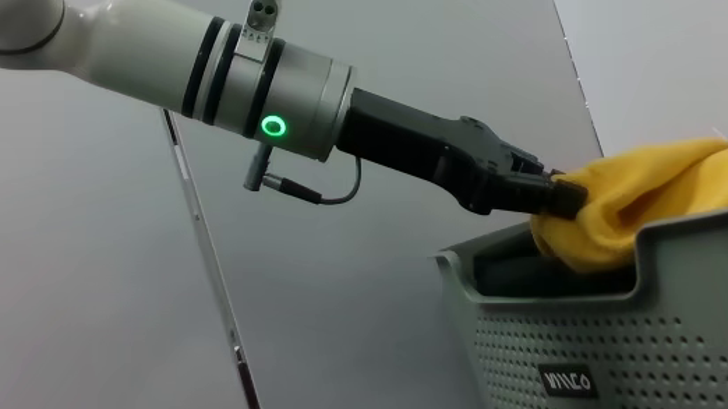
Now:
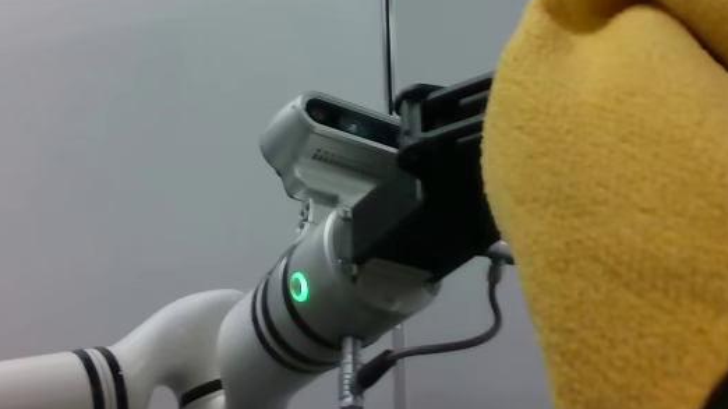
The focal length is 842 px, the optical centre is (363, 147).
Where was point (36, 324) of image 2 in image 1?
out of view
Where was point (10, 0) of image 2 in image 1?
out of view
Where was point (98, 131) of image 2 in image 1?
out of view
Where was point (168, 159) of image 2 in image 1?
out of view
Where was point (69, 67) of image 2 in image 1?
out of view
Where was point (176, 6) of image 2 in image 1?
out of view
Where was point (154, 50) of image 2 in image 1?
out of view
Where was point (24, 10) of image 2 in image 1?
out of view
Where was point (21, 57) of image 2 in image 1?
out of view
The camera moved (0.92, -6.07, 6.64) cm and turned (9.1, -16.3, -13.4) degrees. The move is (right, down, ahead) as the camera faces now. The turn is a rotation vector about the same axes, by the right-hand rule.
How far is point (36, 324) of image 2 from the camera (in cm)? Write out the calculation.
Match in image 1: out of view, so can't triangulate
Depth by eye ≈ 73.1 cm
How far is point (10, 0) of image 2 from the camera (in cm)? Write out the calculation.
Match in image 1: out of view, so can't triangulate
Depth by eye ≈ 81.0 cm
